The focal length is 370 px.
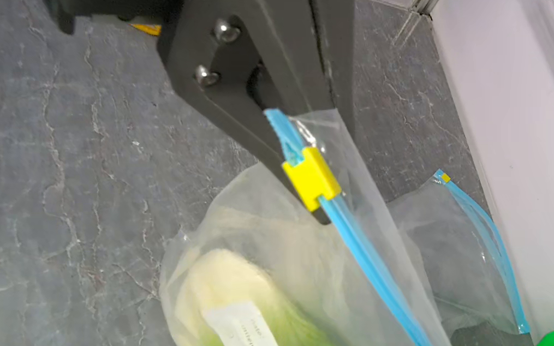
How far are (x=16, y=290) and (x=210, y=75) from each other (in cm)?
32.6

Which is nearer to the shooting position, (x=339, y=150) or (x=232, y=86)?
(x=339, y=150)

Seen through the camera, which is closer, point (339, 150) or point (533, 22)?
point (339, 150)

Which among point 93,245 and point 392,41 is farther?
point 392,41

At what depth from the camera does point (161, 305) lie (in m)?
0.385

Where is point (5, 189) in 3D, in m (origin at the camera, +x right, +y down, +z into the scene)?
(-0.234, 0.018, 0.408)

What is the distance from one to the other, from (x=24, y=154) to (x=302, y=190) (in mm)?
404

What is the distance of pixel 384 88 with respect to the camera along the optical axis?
61.2 centimetres

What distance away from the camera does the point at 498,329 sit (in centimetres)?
45.6

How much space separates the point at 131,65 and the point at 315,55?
1.424 ft

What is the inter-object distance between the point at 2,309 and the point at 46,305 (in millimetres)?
27

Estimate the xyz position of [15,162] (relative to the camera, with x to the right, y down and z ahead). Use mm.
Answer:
(-233, -5, 421)

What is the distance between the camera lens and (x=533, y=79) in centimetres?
52.2

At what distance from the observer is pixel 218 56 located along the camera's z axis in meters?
0.132

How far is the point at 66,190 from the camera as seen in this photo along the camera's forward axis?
0.419 m

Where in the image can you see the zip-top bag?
(379, 339)

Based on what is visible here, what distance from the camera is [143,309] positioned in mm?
381

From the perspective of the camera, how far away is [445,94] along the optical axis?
25.74 inches
